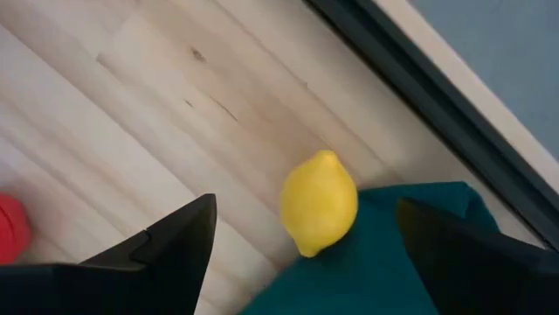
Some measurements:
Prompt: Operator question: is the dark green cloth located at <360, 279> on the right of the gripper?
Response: Yep

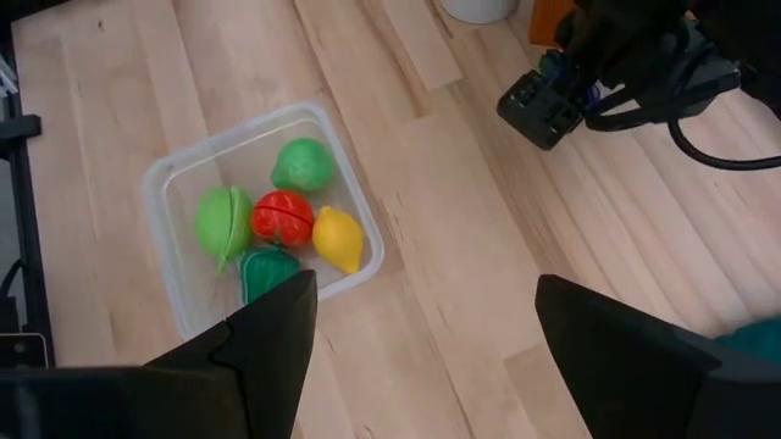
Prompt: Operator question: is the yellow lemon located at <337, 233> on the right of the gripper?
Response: Nope

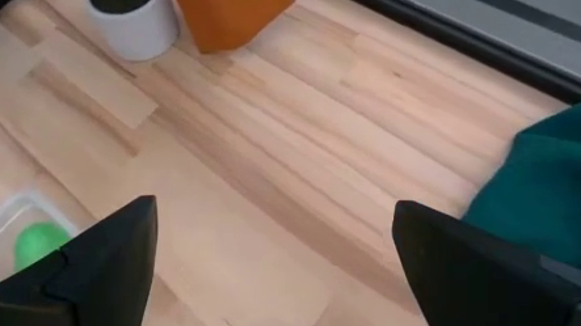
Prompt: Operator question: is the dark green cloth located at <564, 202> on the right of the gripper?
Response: Yep

